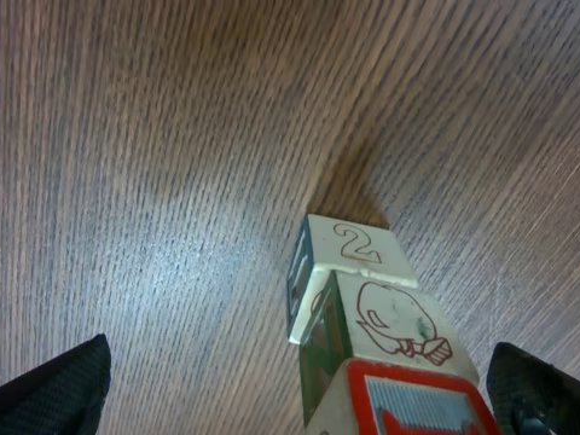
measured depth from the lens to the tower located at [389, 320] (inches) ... 3.5
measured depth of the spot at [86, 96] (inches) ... 4.4
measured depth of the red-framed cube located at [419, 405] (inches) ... 2.8
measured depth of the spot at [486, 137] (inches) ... 4.7
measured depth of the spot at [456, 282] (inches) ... 5.7
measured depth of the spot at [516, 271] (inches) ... 5.6
